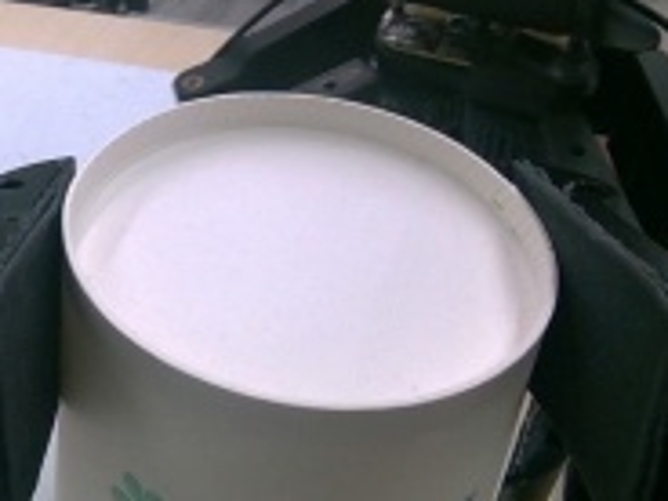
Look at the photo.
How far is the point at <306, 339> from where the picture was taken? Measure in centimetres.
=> 7.4
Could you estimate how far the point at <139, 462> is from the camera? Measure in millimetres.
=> 72
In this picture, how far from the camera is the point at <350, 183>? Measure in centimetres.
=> 9.3
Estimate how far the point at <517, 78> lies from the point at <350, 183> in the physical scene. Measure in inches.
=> 3.9
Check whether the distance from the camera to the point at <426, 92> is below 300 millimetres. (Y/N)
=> Y
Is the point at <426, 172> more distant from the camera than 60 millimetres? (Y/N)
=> Y
